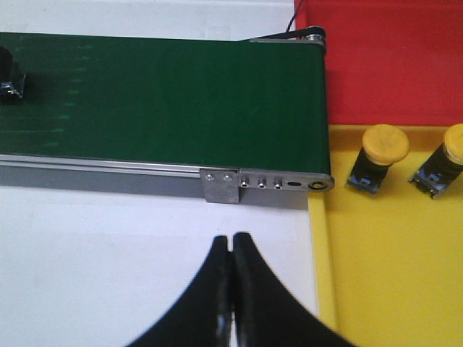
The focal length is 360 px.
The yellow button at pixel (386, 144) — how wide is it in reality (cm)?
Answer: roughly 3.8 centimetres
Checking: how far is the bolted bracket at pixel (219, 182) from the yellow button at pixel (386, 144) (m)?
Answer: Just about 0.147 metres.
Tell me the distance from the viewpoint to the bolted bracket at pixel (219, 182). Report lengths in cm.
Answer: Close to 32.2 centimetres.
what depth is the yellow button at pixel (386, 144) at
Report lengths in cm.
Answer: 30.2 centimetres.
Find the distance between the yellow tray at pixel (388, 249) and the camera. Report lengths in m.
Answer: Approximately 0.336 metres.
